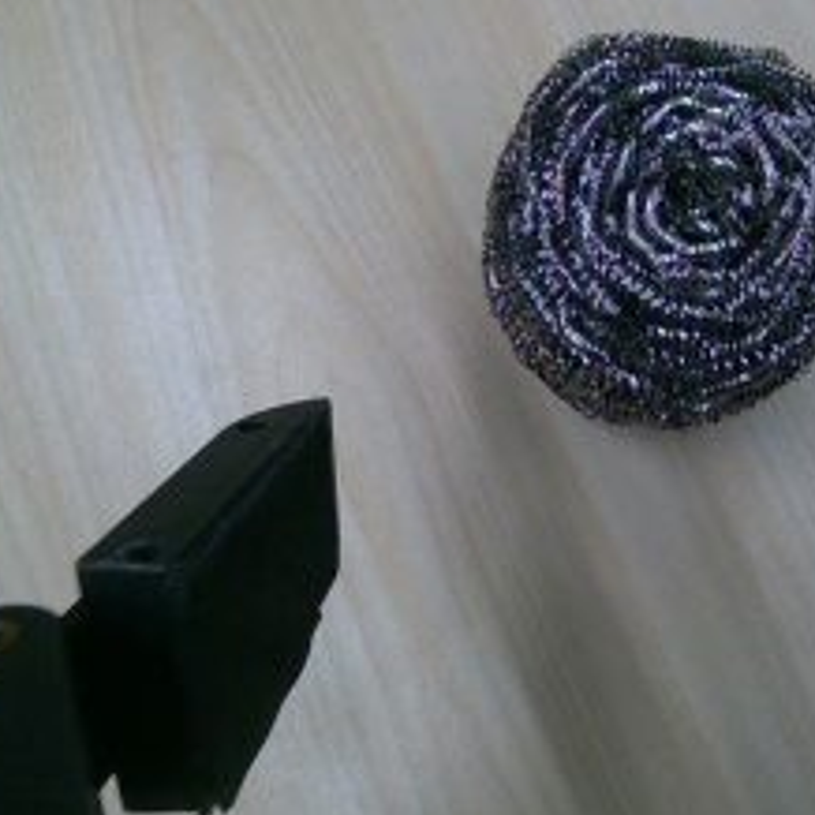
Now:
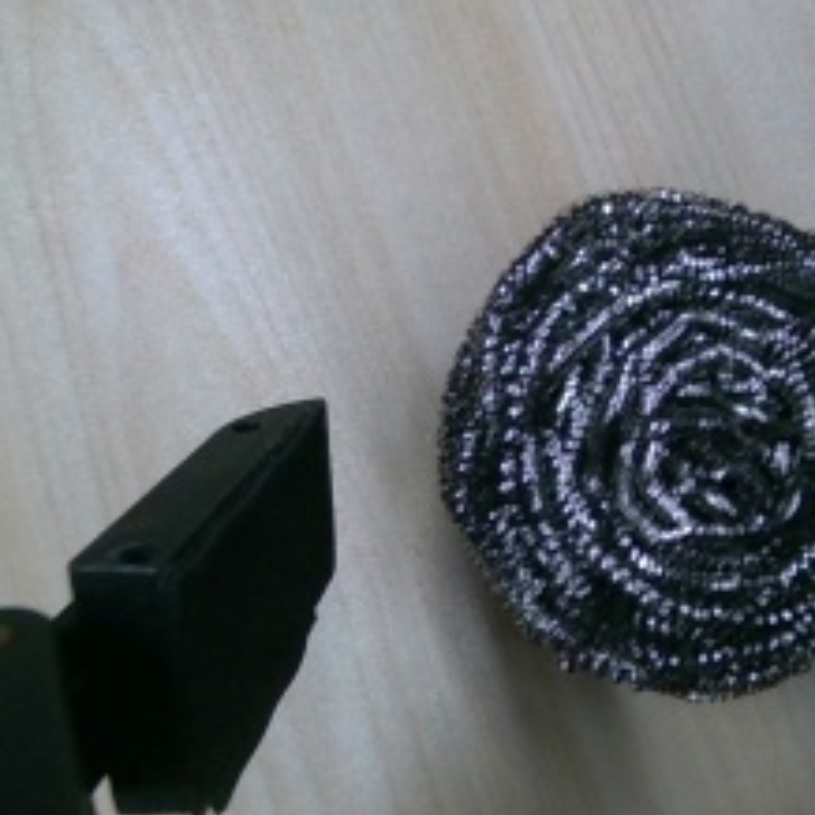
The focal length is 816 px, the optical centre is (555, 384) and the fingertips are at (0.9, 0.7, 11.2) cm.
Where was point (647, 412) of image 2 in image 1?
[645, 169]
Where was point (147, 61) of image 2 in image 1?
[231, 13]
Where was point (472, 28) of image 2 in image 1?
out of view
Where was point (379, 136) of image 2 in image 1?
[416, 55]
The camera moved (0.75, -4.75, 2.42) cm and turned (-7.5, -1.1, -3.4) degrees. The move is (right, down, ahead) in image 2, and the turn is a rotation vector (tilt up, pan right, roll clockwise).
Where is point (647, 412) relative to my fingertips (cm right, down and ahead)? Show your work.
Match in image 1: (645, 169)
Lens distortion: small
With the camera's turn undone = (645, 169) rotated by (7.5, 1.1, 3.4) degrees = (682, 56)
Shift in y = 56 − 412 = -356 px
Pixels from centre = 56 − 384 = -328 px
Depth = (focal length × move down − pixels from centre × move ahead) / shift = (816 × (-4.75) − (-328) × 2.42) / (-356) = (-3876 − (-793.76)) / (-356) = -3082.24 / (-356) = 8.7 cm
Right of the camera = (x − centre x) × depth / focal length = (647 − 555) × 8.7 / 816 = 1.0 cm
Down from the camera = (y − centre y) × depth / focal length = (412 − 384) × 8.7 / 816 = 0.3 cm
From the fingertips = (right, down, depth) − fingertips = (1.0, 0.3, 8.7) − (0.9, 0.7, 11.2) = (0.1, -0.4, -2.5) cm
Between the fingers? maybe
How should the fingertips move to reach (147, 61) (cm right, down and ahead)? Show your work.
Match in image 1: (231, 13)
Lens distortion: small
With the camera's turn undone = (231, 13) rotated by (7.5, 1.1, 3.4) degrees = (253, -141)
Shift in y = -141 − 61 = -202 px
Pixels from centre = -141 − 384 = -525 px
Depth = (focal length × move down − pixels from centre × move ahead) / shift = (816 × (-4.75) − (-525) × 2.42) / (-202) = (-3876 − (-1270.5)) / (-202) = -2605.5 / (-202) = 12.9 cm
Right of the camera = (x − centre x) × depth / focal length = (147 − 555) × 12.9 / 816 = -6.5 cm
Down from the camera = (y − centre y) × depth / focal length = (61 − 384) × 12.9 / 816 = -5.1 cm
From the fingertips = (right, down, depth) − fingertips = (-6.5, -5.1, 12.9) − (0.9, 0.7, 11.2) = (-7.4, -5.8, 1.7) cm
Between the fingers? no
